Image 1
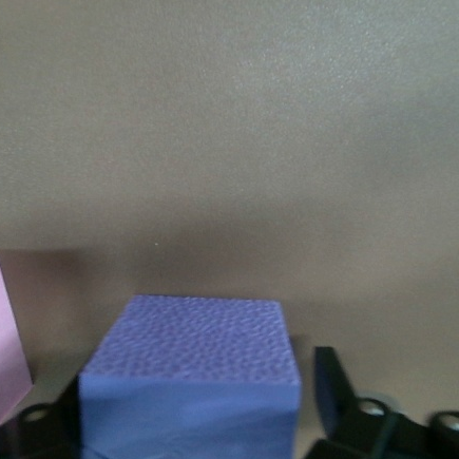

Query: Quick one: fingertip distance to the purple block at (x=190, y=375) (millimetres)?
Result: Around 55 mm
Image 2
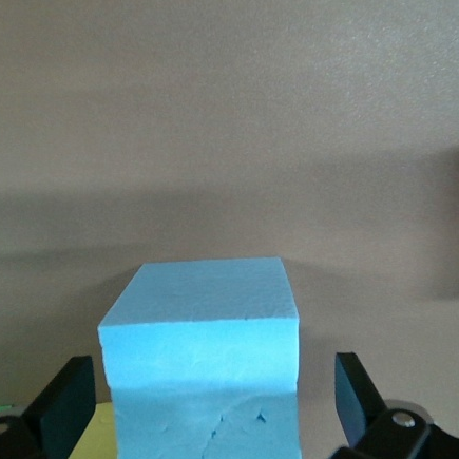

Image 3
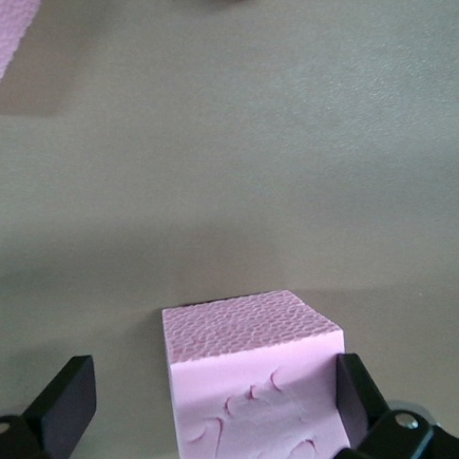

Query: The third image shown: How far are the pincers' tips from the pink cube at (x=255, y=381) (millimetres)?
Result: Around 30 mm
